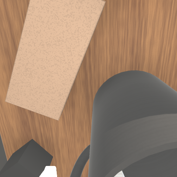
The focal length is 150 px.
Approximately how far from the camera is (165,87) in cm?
10.9

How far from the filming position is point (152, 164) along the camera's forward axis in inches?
5.55

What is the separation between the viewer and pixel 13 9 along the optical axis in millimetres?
143

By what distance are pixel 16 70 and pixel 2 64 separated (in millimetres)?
34

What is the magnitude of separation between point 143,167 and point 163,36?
128mm

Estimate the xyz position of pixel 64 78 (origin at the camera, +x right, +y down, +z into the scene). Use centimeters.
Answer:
(-2.1, -0.9, 13.8)

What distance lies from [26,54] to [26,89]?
0.033 m

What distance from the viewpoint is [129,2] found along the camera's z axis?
0.134m

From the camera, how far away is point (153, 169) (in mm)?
136

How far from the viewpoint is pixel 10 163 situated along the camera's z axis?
172 mm

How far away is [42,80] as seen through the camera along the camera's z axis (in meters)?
0.140

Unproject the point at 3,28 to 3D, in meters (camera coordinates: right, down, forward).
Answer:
(-0.080, -0.057, 0.149)

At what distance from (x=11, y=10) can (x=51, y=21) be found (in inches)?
1.92

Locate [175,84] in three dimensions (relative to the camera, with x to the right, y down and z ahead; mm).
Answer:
(94, -5, 157)

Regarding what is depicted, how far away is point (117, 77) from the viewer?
14.4cm

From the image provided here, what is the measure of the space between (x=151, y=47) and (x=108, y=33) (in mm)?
45

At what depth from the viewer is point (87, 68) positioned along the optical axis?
0.515 ft
